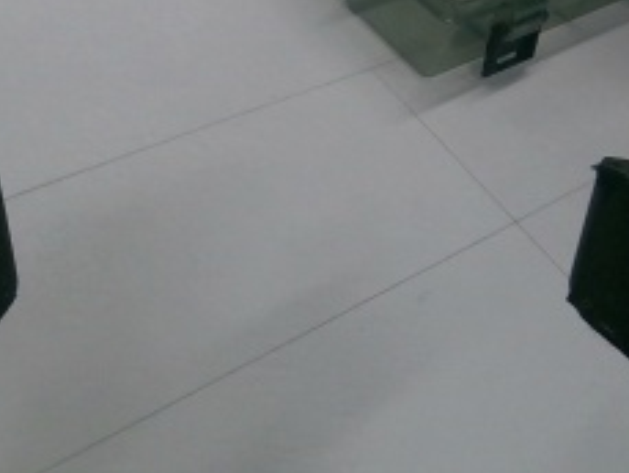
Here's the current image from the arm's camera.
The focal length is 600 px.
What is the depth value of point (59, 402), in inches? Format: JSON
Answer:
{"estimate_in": 6.5}
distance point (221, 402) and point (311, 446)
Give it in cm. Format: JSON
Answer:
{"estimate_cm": 2.9}
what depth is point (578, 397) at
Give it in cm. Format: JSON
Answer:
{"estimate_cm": 19.5}
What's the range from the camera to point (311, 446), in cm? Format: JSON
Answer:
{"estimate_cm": 17.2}
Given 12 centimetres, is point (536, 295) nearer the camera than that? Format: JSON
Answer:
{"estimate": false}
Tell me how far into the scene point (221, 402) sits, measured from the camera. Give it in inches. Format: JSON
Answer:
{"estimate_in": 6.9}
